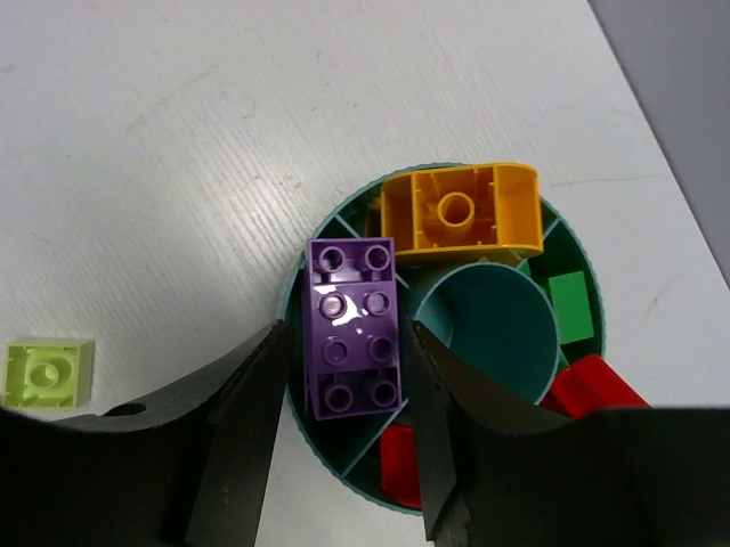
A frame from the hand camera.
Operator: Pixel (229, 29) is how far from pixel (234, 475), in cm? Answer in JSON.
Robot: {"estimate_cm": 25.6}
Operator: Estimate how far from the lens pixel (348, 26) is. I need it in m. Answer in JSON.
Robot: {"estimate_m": 0.276}
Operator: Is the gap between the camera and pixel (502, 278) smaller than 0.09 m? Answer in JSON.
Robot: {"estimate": false}
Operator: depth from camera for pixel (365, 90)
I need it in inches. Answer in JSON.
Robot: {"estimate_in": 10.9}
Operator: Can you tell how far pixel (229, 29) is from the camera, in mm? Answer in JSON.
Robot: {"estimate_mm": 258}
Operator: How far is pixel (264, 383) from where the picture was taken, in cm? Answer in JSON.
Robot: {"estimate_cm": 11.7}
